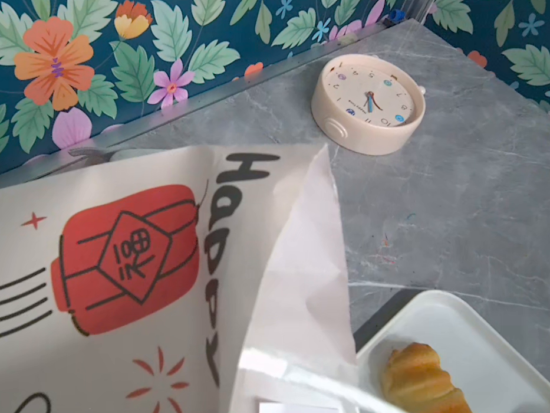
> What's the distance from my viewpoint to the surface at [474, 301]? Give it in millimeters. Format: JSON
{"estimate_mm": 394}
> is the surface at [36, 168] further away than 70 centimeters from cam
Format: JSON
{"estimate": false}
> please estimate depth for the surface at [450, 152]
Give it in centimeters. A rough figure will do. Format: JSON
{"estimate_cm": 51}
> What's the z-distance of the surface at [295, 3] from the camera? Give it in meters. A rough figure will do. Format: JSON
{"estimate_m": 0.51}
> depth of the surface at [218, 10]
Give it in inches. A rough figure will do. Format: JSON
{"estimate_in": 17}
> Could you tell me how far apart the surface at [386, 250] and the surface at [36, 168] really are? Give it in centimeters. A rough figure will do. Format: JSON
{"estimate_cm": 35}
